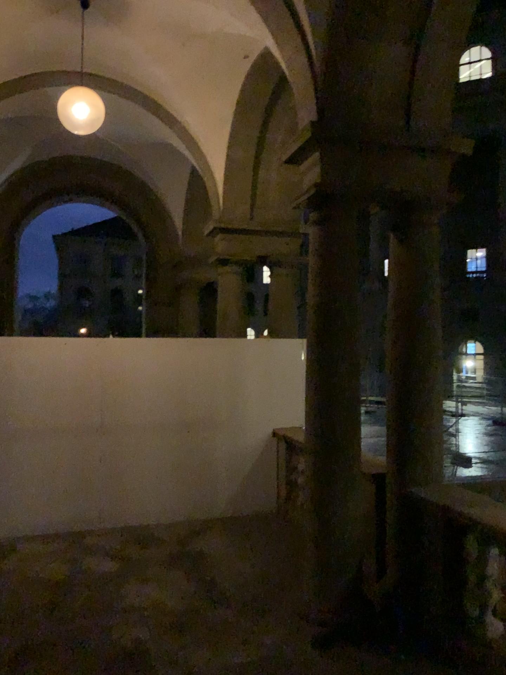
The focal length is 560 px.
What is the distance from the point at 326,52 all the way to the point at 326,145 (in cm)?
61

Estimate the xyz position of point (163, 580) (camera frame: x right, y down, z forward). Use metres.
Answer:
(-0.74, 2.08, 4.70)

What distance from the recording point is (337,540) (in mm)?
3900

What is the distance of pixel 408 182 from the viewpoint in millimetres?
4148

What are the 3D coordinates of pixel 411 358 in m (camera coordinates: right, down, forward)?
(1.19, 0.21, 4.20)

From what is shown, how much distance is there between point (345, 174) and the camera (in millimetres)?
4031

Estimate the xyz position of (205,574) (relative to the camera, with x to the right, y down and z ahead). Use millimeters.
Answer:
(-394, 2076, 4785)

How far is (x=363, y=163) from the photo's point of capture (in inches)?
161

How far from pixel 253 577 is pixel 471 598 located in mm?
1880

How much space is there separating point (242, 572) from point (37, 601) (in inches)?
64.8

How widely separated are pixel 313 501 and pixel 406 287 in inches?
67.2

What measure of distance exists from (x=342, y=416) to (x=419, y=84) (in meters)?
2.49

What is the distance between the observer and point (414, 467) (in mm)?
4102

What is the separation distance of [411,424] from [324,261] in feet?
4.47

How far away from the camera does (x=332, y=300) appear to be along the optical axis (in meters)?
4.00

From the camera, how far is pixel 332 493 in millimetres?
3924

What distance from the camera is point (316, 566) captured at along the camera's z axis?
3957mm

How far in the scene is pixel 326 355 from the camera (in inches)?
157
